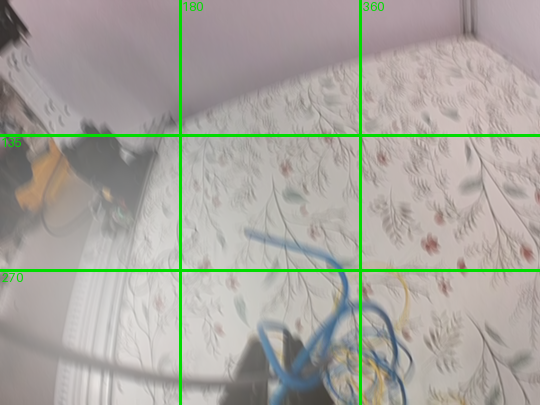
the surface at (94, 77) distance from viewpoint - 53.4cm
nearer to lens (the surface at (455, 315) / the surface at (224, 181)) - The surface at (455, 315)
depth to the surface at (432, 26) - 47.9cm
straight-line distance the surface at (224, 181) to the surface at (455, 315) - 33.3cm
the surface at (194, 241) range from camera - 36.0cm
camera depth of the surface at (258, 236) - 32.9cm
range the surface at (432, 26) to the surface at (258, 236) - 57.7cm
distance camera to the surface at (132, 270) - 36.9cm
